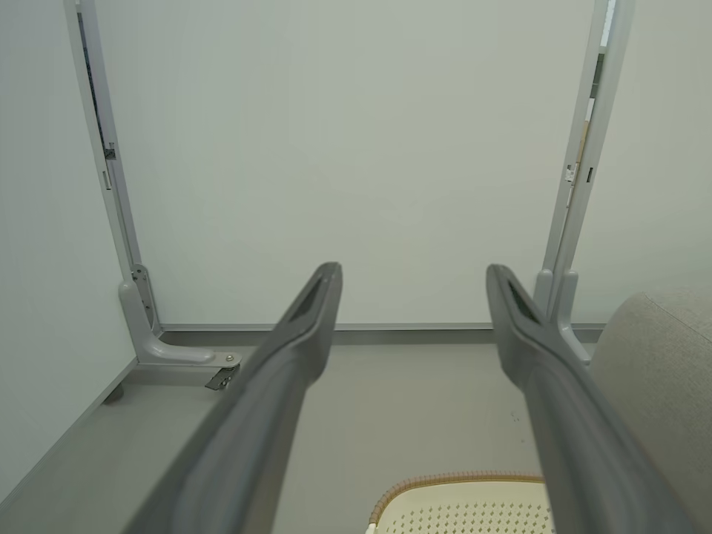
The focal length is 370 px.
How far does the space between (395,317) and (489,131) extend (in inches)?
19.36

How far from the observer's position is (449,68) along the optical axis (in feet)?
2.264

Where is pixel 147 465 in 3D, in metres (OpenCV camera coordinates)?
(-0.365, 0.351, 0.687)

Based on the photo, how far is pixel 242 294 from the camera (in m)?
0.903

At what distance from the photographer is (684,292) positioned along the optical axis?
1.750 ft

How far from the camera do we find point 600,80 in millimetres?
691

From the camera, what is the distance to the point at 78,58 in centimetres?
61.2

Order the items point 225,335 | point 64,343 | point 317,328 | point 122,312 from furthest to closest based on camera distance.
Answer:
point 225,335
point 122,312
point 64,343
point 317,328

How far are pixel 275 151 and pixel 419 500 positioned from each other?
66.4 cm

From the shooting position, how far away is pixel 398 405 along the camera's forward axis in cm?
78.7

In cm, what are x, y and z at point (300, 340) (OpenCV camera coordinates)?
(-1.1, 1.6, 8.1)

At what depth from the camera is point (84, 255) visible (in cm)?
66.3

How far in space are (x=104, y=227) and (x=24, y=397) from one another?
297 millimetres

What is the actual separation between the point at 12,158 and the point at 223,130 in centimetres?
33.0

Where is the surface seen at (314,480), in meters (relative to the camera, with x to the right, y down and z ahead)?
(-0.070, 0.367, 0.646)

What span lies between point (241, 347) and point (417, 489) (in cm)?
63.7

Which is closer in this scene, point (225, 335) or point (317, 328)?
point (317, 328)

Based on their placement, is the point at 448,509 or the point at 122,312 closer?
the point at 448,509

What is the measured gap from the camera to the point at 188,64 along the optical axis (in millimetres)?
701

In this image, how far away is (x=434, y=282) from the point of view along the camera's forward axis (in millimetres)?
884

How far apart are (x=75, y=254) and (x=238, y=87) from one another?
0.406 meters

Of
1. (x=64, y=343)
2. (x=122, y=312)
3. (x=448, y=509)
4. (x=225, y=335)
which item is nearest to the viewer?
(x=448, y=509)

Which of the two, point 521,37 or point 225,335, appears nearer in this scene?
point 521,37
